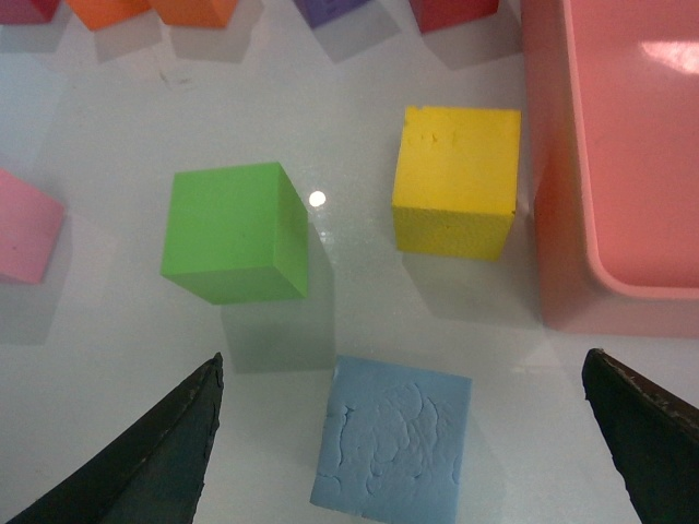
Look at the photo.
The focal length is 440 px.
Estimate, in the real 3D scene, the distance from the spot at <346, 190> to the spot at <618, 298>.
Somewhere around 18.6 cm.
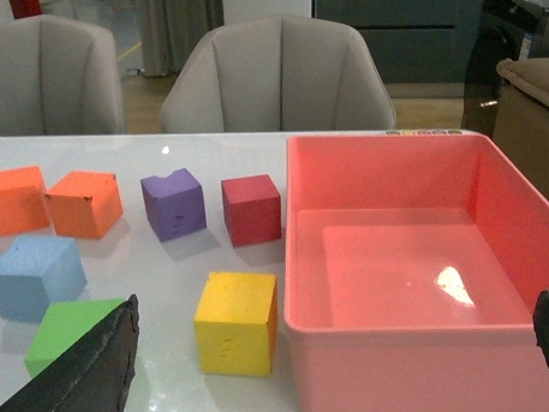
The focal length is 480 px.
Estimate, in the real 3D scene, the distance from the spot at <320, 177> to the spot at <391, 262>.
Somewhere around 14.3 cm.
